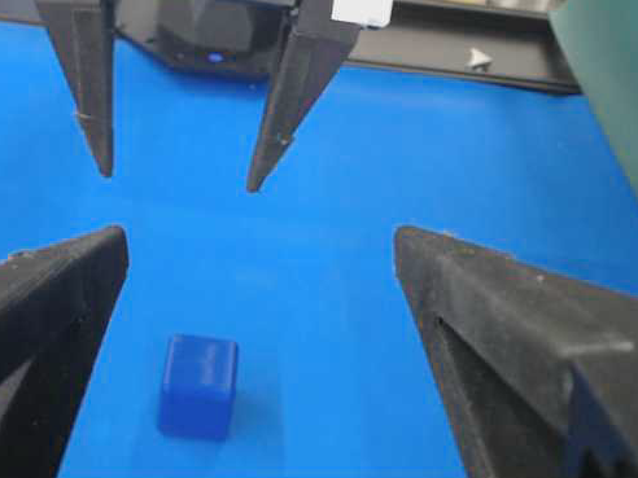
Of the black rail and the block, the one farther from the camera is the black rail.
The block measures 3.7 cm across.
